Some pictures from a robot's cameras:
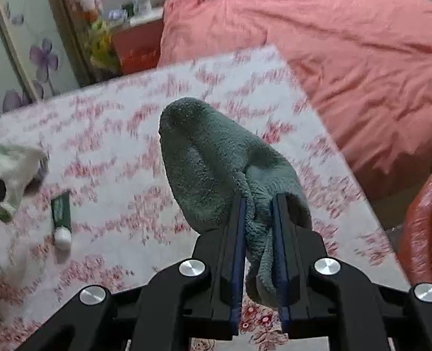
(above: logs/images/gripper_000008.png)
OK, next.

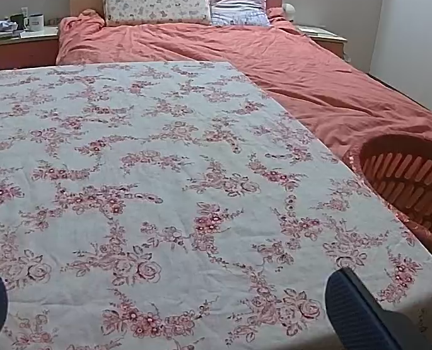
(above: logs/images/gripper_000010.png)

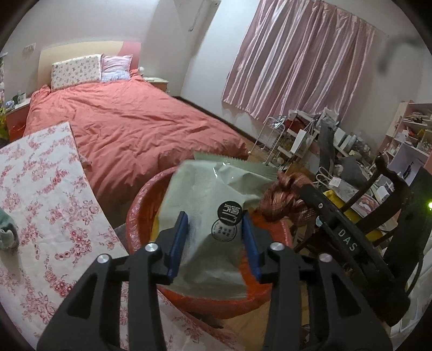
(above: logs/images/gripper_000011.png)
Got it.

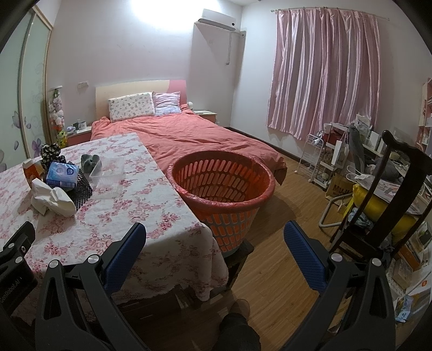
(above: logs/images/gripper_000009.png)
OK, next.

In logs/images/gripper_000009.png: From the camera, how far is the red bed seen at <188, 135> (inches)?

About 59.9 inches from the camera.

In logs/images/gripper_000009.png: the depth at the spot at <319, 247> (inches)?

I'd say 2.8 inches.

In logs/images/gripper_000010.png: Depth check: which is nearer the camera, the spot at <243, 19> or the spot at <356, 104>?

The spot at <356, 104> is closer.

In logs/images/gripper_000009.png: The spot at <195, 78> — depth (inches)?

I'd say 100.7 inches.

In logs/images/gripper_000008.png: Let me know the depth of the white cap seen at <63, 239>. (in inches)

Approximately 9.9 inches.

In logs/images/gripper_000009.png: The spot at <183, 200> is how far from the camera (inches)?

Its depth is about 11.5 inches.

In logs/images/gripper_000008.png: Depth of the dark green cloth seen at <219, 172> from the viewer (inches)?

4.9 inches.

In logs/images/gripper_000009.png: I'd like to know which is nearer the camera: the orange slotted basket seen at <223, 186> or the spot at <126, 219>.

Should be the spot at <126, 219>.

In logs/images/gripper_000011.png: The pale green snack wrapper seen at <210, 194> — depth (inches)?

About 4.9 inches.

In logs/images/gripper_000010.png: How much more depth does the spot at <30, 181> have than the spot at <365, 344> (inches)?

Depth difference is 9.6 inches.

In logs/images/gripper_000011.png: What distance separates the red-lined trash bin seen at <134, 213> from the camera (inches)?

Approximately 8.3 inches.

